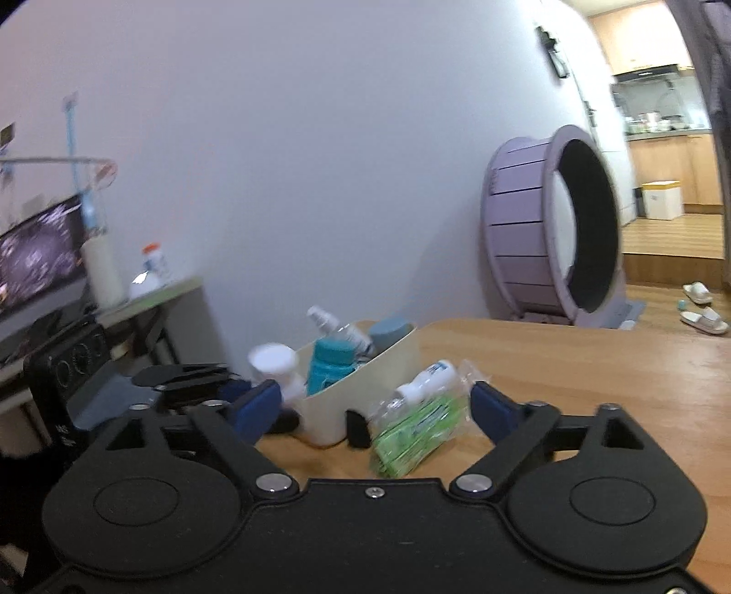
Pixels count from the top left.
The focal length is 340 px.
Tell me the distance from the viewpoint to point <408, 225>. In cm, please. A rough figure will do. 117
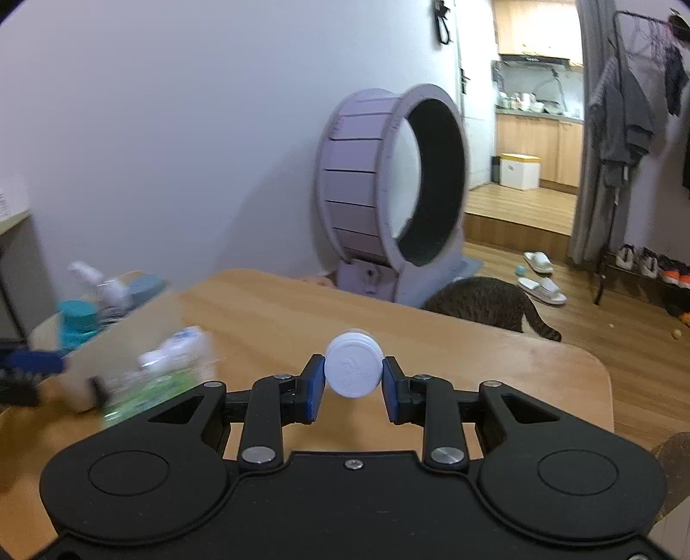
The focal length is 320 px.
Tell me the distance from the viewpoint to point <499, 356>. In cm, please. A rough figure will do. 29
